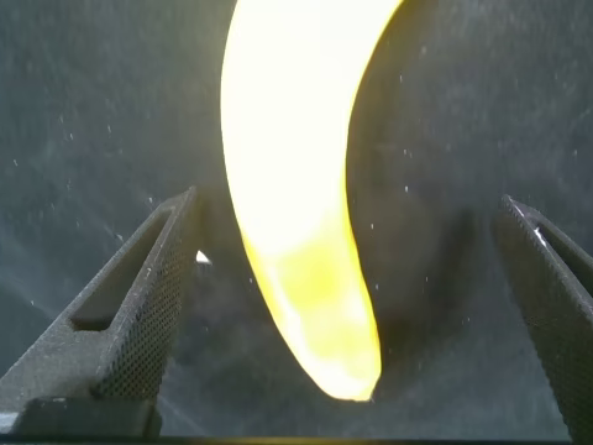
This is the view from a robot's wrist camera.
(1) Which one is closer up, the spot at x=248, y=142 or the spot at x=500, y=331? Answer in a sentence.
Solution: Of the spot at x=248, y=142 and the spot at x=500, y=331, the shallower in depth is the spot at x=248, y=142.
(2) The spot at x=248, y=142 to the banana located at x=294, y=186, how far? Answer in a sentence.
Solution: A straight line from the spot at x=248, y=142 to the banana located at x=294, y=186 would be 1.6cm long.
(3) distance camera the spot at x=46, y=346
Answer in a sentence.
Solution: The spot at x=46, y=346 has a depth from the camera of 7.4cm.
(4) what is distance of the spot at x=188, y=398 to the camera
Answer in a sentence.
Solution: From the lens, the spot at x=188, y=398 is about 18.4cm away.
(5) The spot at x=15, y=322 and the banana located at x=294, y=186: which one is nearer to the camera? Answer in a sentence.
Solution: Of the spot at x=15, y=322 and the banana located at x=294, y=186, the one in front from the camera's view is the banana located at x=294, y=186.
